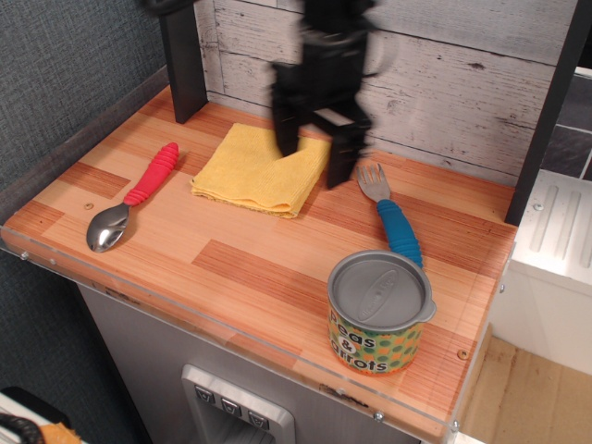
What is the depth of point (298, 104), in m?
0.41
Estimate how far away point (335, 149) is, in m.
0.39
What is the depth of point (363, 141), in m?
0.38
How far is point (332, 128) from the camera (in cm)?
39.6
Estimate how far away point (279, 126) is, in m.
0.43
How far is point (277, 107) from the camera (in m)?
0.42
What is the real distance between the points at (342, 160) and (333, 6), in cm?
10.1
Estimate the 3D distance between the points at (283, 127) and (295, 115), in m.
0.01
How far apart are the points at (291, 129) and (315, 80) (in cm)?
6.6
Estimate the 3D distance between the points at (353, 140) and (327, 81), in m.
0.04
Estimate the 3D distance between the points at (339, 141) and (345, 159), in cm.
1.4
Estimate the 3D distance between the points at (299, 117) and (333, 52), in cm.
8.5
